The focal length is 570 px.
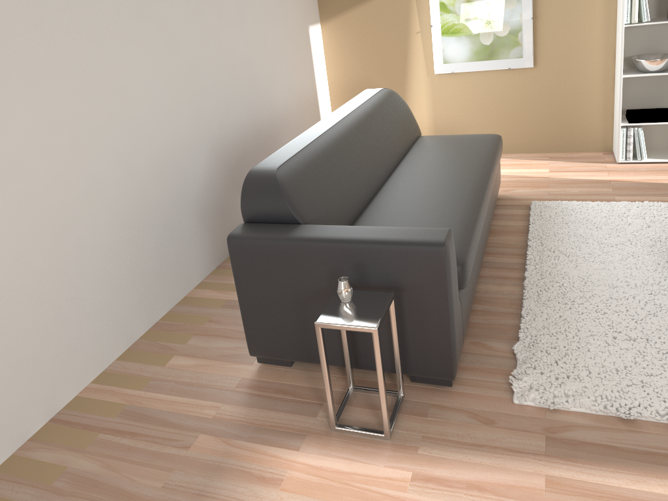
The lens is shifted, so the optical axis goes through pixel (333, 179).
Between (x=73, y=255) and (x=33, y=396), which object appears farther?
(x=73, y=255)

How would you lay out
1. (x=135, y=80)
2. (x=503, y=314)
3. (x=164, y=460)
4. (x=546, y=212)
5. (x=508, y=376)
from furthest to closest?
(x=546, y=212) → (x=135, y=80) → (x=503, y=314) → (x=508, y=376) → (x=164, y=460)

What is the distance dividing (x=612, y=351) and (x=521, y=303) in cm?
53

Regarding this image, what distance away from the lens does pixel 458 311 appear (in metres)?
2.25

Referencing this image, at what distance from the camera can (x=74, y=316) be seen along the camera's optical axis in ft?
8.30

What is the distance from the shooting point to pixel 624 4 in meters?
4.09

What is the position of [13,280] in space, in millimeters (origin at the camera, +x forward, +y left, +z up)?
(2245, 1254, -396)

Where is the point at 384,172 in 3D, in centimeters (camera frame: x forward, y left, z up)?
(329, -29, 4)

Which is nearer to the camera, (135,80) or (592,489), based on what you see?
(592,489)

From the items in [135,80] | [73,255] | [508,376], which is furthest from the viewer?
[135,80]

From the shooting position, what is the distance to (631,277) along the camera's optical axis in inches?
112

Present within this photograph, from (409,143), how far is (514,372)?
6.18 feet

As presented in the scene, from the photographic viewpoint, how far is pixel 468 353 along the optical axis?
248 cm

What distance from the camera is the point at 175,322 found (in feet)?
9.92

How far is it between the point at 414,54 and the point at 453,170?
2.01 meters

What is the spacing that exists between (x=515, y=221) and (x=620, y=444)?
1.89 meters

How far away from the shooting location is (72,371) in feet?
8.26

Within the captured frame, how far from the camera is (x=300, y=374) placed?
2.48 m

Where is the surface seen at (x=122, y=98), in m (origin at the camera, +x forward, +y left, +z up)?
(2.82, 1.04, 0.40)

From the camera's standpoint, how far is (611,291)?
274cm

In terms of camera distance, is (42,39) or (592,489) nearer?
(592,489)

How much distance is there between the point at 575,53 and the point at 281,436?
3.80 metres

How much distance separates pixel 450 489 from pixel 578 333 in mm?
980
